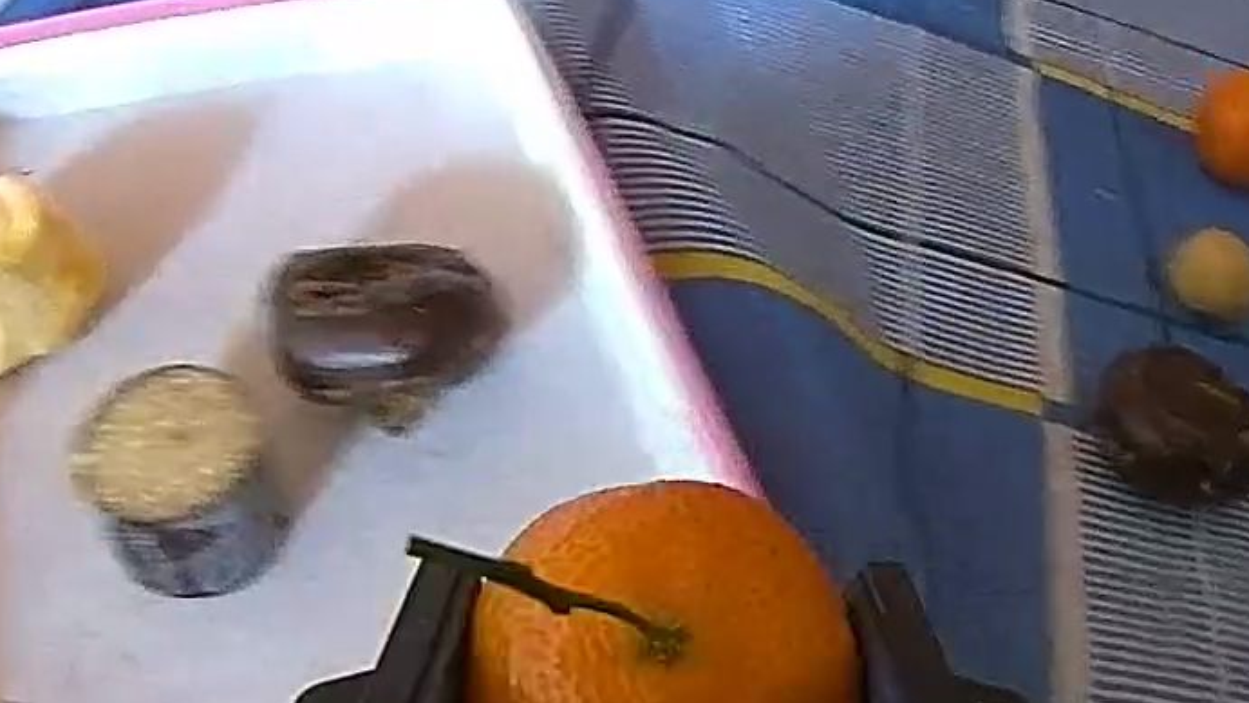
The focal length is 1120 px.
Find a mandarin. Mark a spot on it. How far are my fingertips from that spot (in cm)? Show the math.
Where the fingertips would meet: pixel (654, 587), depth ≈ 13.1 cm
Mandarin: pixel (660, 678), depth ≈ 9.2 cm
Forward = object depth − fingertip depth = 9.2 − 13.1 = -3.9 cm
Right of the fingertips ≈ 0.1 cm
Down from the fingertips ≈ -0.2 cm
Distance = √(forward² + right² + down²) = √((-3.9)² + 0.1² + (-0.2)²) = 3.9 cm
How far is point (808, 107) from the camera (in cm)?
32.3
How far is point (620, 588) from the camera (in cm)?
9.8
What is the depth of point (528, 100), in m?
0.27
